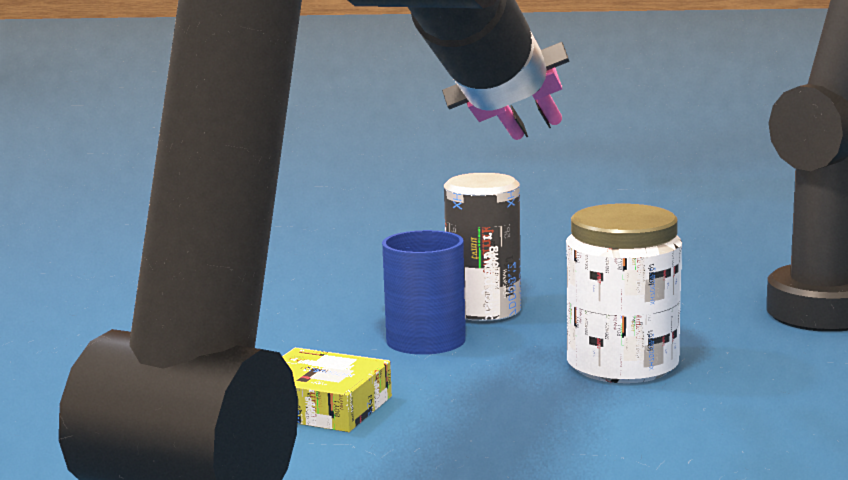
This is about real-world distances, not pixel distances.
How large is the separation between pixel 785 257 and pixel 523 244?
0.873 feet

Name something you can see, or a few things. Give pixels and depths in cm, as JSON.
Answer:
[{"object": "mug", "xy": [424, 291], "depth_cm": 108.5}, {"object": "can", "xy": [487, 242], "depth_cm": 114.3}]

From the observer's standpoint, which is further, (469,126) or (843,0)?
(469,126)

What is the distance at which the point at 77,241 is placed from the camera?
4.805 ft

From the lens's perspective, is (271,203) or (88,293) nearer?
(271,203)

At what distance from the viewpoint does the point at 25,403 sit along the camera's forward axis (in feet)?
3.37

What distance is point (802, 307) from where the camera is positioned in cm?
112.0

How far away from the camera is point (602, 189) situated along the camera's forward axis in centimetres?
161.4

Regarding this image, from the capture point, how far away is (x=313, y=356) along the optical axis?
40.18 inches

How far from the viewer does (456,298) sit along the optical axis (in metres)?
1.10

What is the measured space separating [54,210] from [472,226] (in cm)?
66.9

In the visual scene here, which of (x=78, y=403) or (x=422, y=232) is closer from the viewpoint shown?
(x=78, y=403)

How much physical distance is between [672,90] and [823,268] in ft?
3.82

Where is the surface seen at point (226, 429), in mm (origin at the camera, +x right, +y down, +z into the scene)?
(-79, 76, 534)

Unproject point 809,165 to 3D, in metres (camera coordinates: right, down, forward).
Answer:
(0.317, -0.061, 1.094)

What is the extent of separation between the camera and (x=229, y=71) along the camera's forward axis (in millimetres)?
558

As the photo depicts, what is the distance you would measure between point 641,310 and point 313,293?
0.37m

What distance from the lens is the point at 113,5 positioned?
3.58m
